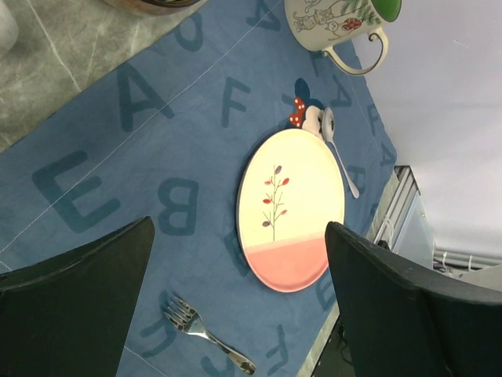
- Answer right or left: where is the fork at pixel x=180, y=313 relative to the spoon at pixel x=328, y=119 in the photo?
= left
- To head to the spoon at pixel x=328, y=119, should the fork at pixel x=180, y=313 move down or up in the image?
= up
- Would the gripper's fingertips be short of the spoon at pixel x=328, y=119 after a 400 millimeters push forward? (yes/no)
= no
- Is the spoon at pixel x=328, y=119 a place that the fork at pixel x=180, y=313 reaches by moving closer to the camera or farther from the camera?
= farther
